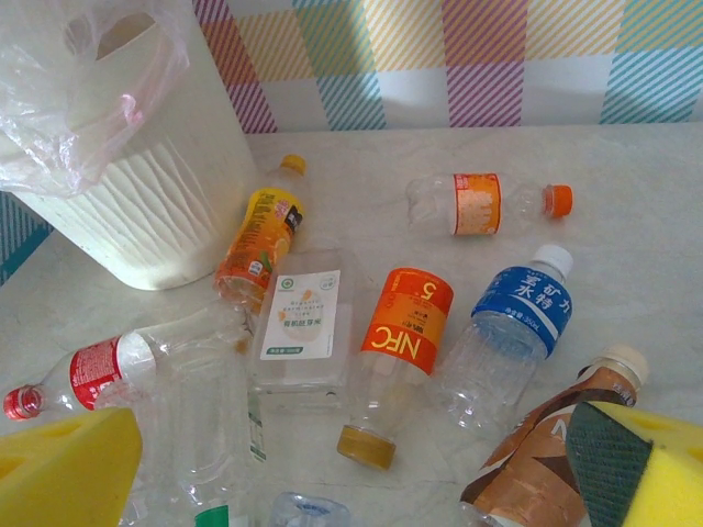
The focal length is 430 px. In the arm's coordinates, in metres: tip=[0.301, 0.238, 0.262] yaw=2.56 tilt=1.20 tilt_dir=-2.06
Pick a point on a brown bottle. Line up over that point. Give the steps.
Brown bottle: pixel (538, 471)
Where the gripper would land: below the image
Gap right in the image ~ 0.063 m
Gap up in the image ~ 0.039 m
Image right, in the arm's axes = (cos(yaw), sin(yaw)) = (cos(2.56), sin(2.56)) = (-0.836, 0.549)
Image up, in the arm's axes = (-sin(yaw), cos(yaw)) = (-0.549, -0.836)
Move = gap right * image right + gap up * image up = 0.063 * (-0.836, 0.549) + 0.039 * (-0.549, -0.836) = (-0.074, 0.002) m
New position = tip + move = (0.301, 0.238) + (-0.074, 0.002) = (0.227, 0.240) m
Length of the move = sqrt((-0.074)**2 + 0.002**2) = 0.074 m
Already lined up (within 0.02 m)? 0.074 >= 0.02, so no
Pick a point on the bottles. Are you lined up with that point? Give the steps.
Bottles: pixel (401, 329)
Where the gripper would land: below the image
Gap right in the image ~ -0.005 m
Gap up in the image ~ 0.144 m
Image right, in the arm's axes = (cos(yaw), sin(yaw)) = (cos(2.56), sin(2.56)) = (-0.836, 0.549)
Image up, in the arm's axes = (-sin(yaw), cos(yaw)) = (-0.549, -0.836)
Move = gap right * image right + gap up * image up = -0.005 * (-0.836, 0.549) + 0.144 * (-0.549, -0.836) = (-0.075, -0.123) m
New position = tip + move = (0.301, 0.238) + (-0.075, -0.123) = (0.226, 0.115) m
Length of the move = sqrt((-0.075)**2 + (-0.123)**2) = 0.144 m
Lined up (within 0.02 m)? 0.144 >= 0.02, so no
